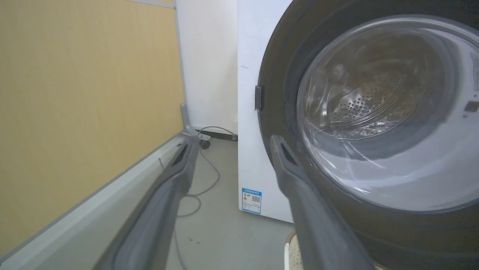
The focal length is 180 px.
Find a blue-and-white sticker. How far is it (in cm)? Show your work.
Pixel: (252, 196)
Edges: (242, 200), (260, 201)
Apparent size = sqrt((260 - 242)^2 + (201 - 200)^2) = 18 px
True size: about 6.7 cm
Depth = focal length * true size / apparent size = 180 * 6.7 / 18 = 67.0 cm
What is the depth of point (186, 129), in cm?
120.1
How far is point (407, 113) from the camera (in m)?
0.412
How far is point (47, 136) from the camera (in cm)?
55.4
